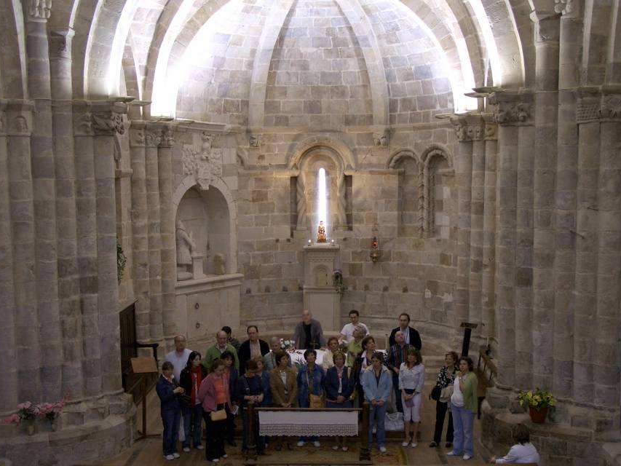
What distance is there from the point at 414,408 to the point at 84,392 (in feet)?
14.6

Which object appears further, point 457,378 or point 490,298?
point 490,298

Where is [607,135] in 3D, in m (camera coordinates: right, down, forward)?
(3.48, -1.14, 10.03)

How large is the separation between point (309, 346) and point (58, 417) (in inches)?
161

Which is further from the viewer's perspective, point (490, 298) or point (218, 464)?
point (490, 298)

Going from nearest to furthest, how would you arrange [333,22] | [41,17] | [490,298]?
[41,17] < [490,298] < [333,22]

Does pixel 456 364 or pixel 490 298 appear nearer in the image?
pixel 456 364

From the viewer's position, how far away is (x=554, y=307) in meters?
10.8

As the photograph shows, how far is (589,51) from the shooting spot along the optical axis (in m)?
10.0

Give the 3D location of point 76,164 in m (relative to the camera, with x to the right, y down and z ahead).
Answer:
(-3.09, -0.91, 11.30)

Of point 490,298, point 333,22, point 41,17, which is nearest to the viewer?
point 41,17

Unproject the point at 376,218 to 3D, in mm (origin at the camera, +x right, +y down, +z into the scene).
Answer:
(1425, -325, 18614)

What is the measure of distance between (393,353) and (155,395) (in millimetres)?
4834

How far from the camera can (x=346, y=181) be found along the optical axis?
1888 cm

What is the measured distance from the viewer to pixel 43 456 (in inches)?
424

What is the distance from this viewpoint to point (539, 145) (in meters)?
10.8

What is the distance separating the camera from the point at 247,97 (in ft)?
59.9

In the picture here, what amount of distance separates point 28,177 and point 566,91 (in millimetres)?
6717

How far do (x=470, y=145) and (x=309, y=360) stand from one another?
6.19 m

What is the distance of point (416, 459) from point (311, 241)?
26.6ft

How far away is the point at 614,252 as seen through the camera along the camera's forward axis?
10089mm

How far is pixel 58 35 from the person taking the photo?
10912mm

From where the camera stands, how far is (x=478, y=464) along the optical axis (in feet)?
30.8
